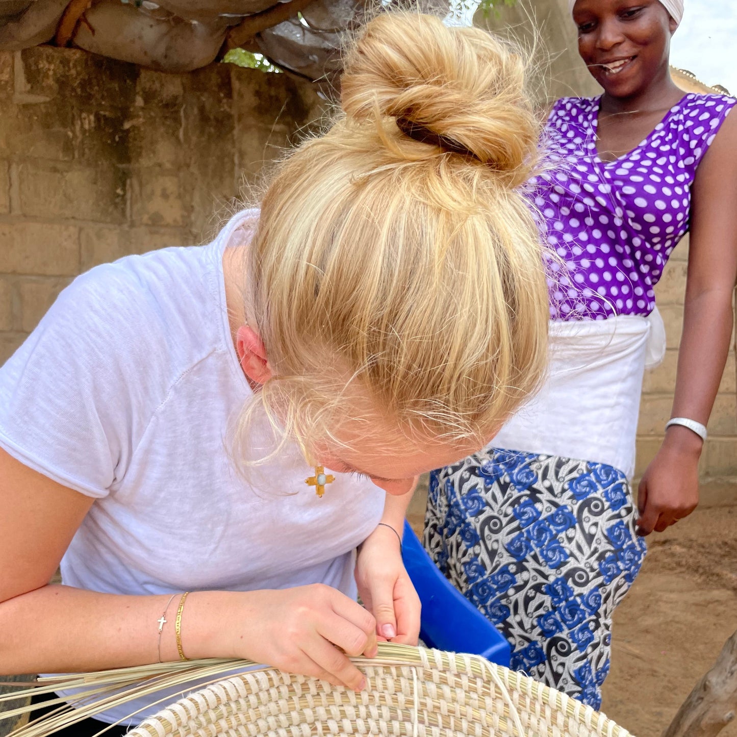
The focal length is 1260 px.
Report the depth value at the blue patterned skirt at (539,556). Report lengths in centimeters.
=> approximately 233.3 cm
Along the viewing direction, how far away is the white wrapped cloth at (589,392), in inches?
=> approximately 94.6 in
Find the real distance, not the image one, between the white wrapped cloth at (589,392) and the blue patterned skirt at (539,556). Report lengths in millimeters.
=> approximately 328 mm
